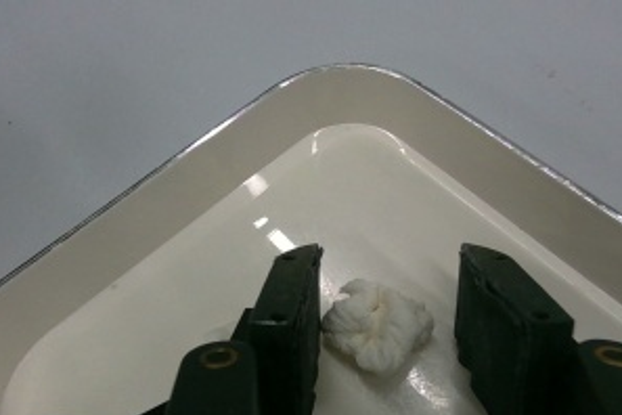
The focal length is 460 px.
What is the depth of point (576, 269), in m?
0.11
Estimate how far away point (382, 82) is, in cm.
13.2
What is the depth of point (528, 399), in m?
0.07
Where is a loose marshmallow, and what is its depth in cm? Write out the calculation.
Pixel: (378, 321)
Opposite edges: (354, 359), (398, 293)
Size in pixels = √((398 − 354)² + (359 − 293)²) = 79 px
True size ≈ 1.7 cm
Distance = focal length × true size ÷ size in pixels = 460 × 1.7 ÷ 79 = 9.9 cm
